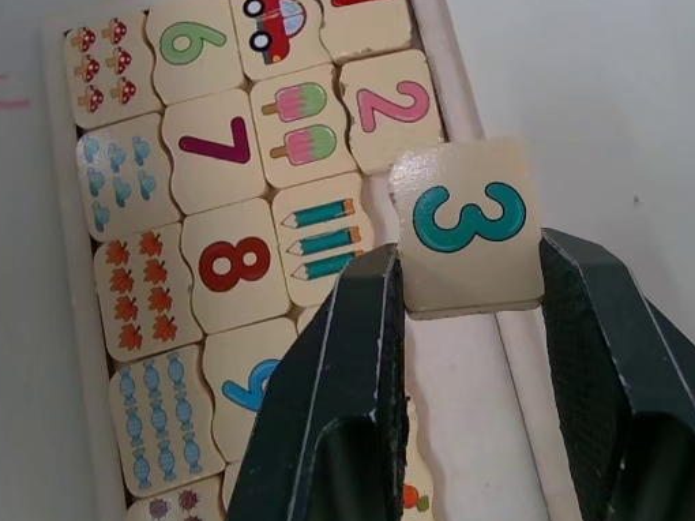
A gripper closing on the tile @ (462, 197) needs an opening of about 2.6 centimeters.
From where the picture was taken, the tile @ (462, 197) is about 10.3 centimeters away.
